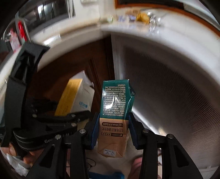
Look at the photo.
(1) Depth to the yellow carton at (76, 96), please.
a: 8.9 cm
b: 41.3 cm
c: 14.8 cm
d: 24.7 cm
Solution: c
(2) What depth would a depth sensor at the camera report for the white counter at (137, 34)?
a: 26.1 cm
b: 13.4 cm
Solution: b
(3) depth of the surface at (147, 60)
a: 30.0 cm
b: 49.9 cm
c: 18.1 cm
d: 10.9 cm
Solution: c
